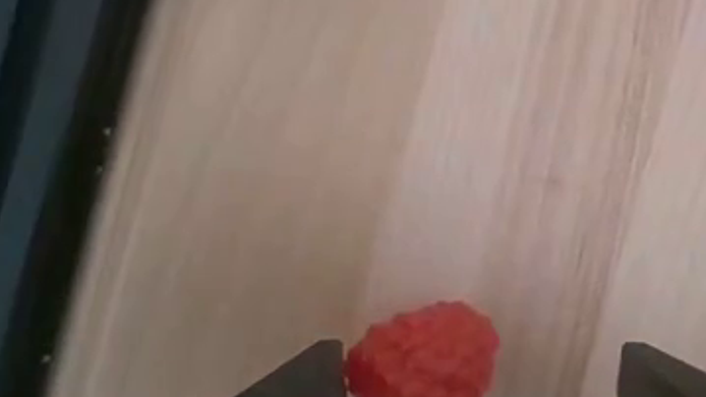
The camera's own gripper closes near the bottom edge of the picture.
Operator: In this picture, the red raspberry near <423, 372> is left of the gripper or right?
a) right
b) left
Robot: b)
